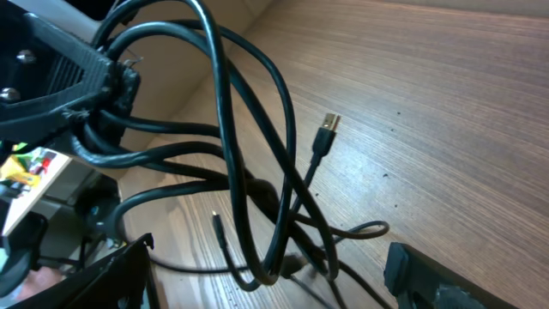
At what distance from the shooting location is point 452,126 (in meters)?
0.364

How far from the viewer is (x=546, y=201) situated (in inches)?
10.93

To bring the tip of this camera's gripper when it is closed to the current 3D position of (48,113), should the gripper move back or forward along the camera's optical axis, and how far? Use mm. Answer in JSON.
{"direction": "forward", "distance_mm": 30}

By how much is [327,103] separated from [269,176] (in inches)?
6.75

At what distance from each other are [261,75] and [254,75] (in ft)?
0.087

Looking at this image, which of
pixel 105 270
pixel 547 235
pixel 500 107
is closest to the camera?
pixel 105 270

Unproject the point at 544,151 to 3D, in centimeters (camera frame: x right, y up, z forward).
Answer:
(29.4, 0.3, 29.7)

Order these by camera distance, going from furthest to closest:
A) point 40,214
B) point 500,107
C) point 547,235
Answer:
point 40,214 > point 500,107 > point 547,235

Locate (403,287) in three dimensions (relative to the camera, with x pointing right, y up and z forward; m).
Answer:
(0.042, -0.042, 0.087)

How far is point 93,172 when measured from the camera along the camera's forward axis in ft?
7.065

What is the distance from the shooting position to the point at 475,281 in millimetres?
280

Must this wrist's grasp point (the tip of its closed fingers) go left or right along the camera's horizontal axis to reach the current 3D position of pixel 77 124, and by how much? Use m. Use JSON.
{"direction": "left", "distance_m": 0.090}

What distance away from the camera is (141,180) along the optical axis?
2.618 ft

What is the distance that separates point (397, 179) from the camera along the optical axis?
0.374 meters

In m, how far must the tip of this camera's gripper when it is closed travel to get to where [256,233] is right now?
0.387

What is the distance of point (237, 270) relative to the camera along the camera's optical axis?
449mm

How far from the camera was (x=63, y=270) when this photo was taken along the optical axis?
2380 millimetres

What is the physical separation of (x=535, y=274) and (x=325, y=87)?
394 millimetres

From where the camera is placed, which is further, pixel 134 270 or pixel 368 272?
pixel 368 272

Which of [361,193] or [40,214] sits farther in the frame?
[40,214]

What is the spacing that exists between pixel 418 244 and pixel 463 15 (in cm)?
36.6

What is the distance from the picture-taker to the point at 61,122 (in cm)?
12.9

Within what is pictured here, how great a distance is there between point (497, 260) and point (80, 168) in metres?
2.473

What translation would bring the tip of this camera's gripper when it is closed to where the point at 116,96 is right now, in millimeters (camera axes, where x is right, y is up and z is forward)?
(-69, 60, 28)

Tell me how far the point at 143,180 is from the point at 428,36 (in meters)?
0.755

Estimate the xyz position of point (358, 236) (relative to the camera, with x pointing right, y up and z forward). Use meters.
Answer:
(0.112, -0.106, 0.356)

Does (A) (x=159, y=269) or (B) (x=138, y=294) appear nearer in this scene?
(B) (x=138, y=294)
